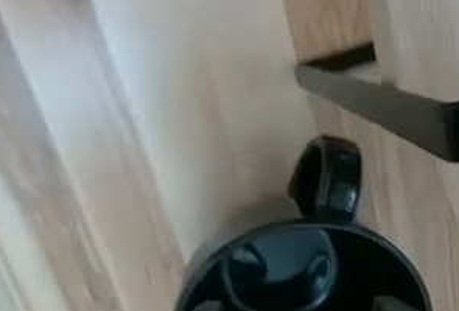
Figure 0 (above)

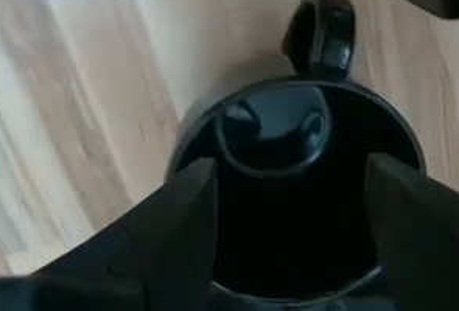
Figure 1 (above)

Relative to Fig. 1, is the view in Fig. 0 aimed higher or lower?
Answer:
higher
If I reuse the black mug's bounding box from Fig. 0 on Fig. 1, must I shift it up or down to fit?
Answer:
up
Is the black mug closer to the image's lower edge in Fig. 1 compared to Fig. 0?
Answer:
no
